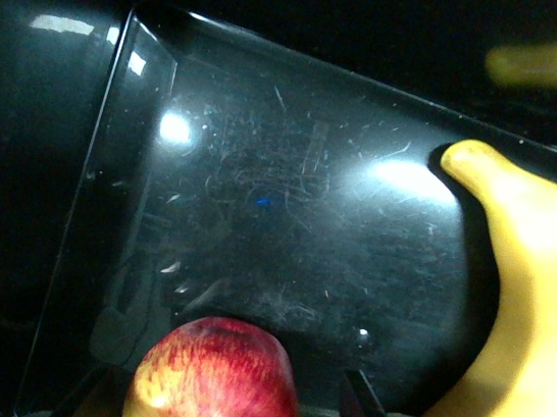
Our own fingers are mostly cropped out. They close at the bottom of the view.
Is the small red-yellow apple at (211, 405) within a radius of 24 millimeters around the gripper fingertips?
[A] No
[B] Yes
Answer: A
